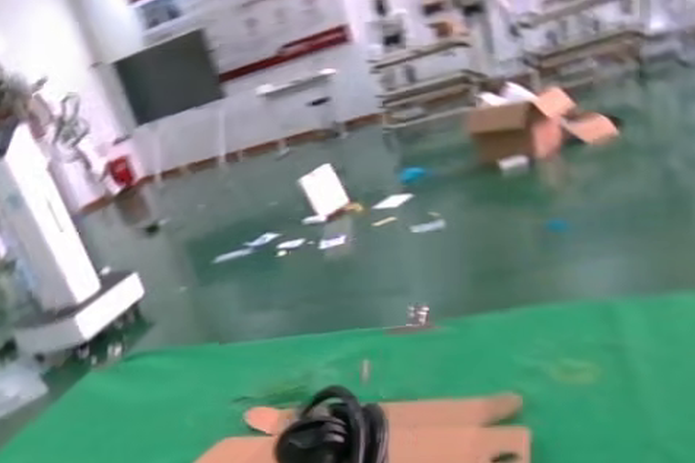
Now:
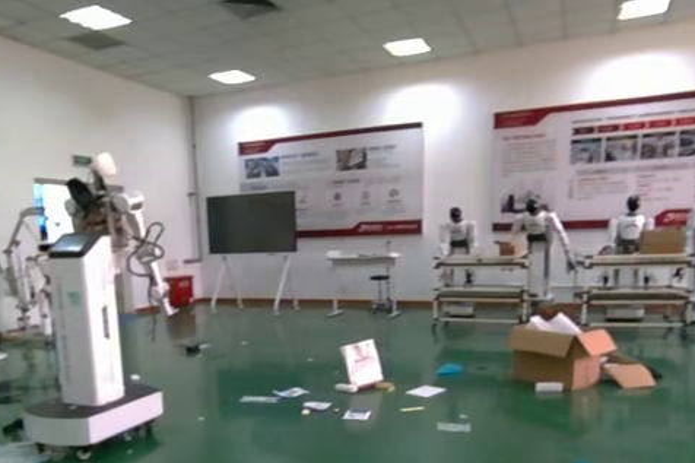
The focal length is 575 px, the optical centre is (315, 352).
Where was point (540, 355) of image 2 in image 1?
[498, 132]
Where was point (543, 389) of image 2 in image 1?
[508, 166]
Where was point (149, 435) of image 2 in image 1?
[139, 318]
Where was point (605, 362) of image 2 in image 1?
[565, 123]
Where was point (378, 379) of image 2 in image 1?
[344, 202]
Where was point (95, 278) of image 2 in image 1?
[26, 173]
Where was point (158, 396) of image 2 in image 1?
[134, 277]
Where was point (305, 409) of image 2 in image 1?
[281, 251]
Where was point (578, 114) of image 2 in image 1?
out of view
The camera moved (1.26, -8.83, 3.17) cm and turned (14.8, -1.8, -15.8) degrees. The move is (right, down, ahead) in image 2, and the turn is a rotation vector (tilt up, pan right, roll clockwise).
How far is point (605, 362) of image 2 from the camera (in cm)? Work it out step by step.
In image 1: (565, 123)
Lens distortion: small
Without the rotation = (565, 123) rotated by (-14.8, 1.8, 15.8) degrees = (605, 353)
Parallax in y = 353 - 362 = -9 px, too small to triangulate
Depth by eye: about 422.1 cm
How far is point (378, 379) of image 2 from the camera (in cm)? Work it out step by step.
In image 1: (344, 202)
Lens distortion: small
Without the rotation = (344, 202) rotated by (-14.8, 1.8, 15.8) degrees = (379, 367)
Parallax in y = 367 - 379 = -12 px
Pixels from centre = 367 - 352 = 15 px
Depth = (focal length * move down - pixels from centre * move ahead) / parallax = (575 * (-8.83) - 15 * 3.17) / (-12) = (-5077.25 - 47.55) / (-12) = -5124.8 / (-12) = 427.1 cm
